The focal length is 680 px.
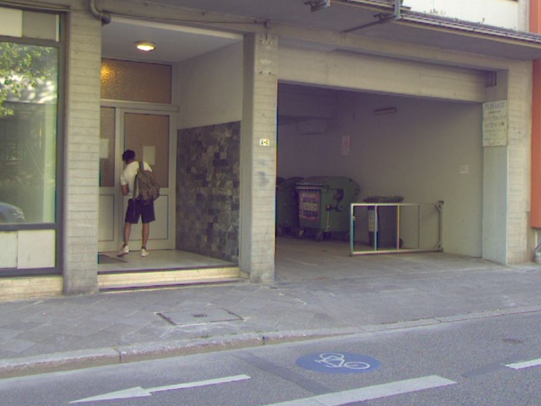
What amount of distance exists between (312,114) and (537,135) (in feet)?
19.5

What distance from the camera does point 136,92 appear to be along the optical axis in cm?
1107

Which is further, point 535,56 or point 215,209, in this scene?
point 535,56

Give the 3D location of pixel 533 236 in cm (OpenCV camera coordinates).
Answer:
(485, 59, 1271)

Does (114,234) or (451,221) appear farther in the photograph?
(451,221)

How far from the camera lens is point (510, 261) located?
1214 cm

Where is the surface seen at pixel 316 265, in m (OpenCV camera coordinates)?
(0.71, 0.92, 10.62)

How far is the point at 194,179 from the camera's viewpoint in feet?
35.4

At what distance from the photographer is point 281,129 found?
60.8 ft

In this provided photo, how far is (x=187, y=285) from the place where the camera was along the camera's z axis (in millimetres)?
8778

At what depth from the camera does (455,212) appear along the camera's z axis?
44.0ft

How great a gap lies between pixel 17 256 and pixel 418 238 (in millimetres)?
8753

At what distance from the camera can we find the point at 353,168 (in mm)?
16010

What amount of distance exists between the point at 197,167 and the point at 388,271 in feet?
11.2

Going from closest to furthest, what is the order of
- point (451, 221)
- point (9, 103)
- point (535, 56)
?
point (9, 103), point (535, 56), point (451, 221)

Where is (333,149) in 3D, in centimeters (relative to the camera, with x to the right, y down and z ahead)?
(152, -127, 1662)

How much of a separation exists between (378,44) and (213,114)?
110 inches

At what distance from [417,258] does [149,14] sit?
5983 mm

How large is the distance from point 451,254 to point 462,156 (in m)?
1.93

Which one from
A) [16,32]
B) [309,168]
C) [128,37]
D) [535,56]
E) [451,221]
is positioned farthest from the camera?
[309,168]

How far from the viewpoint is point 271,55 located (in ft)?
31.3

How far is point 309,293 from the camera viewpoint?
884 cm

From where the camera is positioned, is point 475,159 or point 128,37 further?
point 475,159
